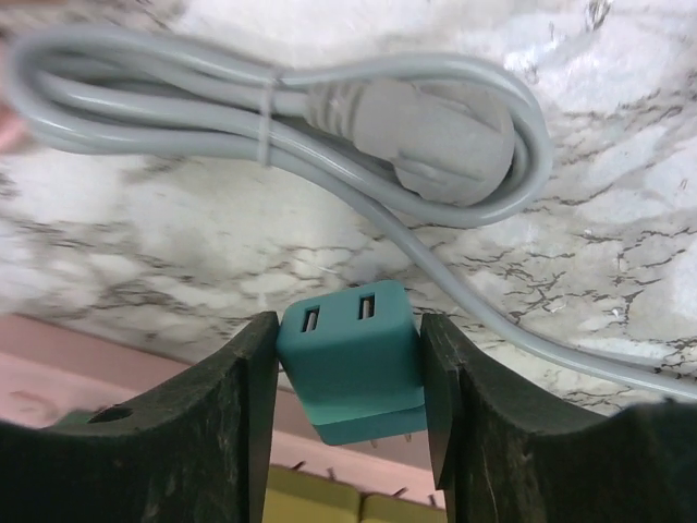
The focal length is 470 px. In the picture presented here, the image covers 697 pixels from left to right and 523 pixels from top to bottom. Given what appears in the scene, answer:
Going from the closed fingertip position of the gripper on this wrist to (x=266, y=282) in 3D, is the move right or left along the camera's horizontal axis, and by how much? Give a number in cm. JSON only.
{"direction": "left", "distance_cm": 3.5}

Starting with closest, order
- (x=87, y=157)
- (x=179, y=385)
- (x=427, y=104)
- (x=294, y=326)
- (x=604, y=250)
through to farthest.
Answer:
(x=179, y=385) < (x=427, y=104) < (x=294, y=326) < (x=604, y=250) < (x=87, y=157)

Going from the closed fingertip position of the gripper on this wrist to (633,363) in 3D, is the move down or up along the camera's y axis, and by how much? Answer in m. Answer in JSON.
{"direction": "down", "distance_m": 0.021}

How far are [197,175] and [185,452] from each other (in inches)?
5.26

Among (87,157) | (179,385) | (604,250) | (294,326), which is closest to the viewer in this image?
(179,385)

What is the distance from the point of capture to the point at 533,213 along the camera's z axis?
0.165m

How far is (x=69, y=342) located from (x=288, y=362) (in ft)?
0.413

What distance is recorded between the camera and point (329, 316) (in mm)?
140

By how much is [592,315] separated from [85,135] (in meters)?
0.179

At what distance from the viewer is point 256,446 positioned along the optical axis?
10.9 centimetres

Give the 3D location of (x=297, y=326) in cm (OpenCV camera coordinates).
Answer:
(-1.5, 1.9, 14.0)

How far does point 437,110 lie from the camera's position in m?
0.115

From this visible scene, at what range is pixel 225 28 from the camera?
161 millimetres

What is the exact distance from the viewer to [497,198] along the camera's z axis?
13.7 centimetres

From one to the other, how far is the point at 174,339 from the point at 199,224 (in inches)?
2.23

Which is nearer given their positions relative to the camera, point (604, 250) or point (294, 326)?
point (294, 326)

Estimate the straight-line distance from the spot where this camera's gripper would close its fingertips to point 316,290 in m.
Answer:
0.045

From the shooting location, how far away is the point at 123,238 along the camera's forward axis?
0.649ft

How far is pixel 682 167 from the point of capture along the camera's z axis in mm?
151

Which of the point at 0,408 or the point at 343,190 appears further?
the point at 0,408

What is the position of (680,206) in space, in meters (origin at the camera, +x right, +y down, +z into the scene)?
(0.115, -0.019, 0.156)

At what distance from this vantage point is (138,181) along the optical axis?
7.37 inches

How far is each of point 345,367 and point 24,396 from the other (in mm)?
149

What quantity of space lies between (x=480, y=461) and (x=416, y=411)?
0.071 metres

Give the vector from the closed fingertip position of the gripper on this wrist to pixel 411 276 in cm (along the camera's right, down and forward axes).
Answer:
(2.2, -1.4, 3.3)

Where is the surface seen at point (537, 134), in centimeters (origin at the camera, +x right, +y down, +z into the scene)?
(5.4, -3.7, 13.3)

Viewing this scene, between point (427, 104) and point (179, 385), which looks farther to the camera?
point (427, 104)
